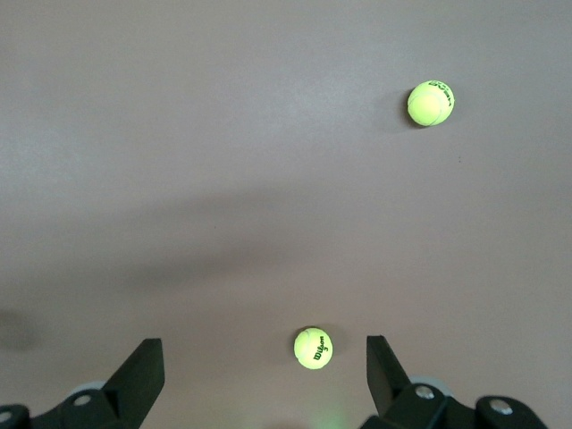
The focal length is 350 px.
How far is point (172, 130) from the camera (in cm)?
55.9
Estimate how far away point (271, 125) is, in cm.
56.2
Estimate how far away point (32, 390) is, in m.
0.652
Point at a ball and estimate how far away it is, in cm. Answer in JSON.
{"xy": [312, 349], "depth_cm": 58.9}
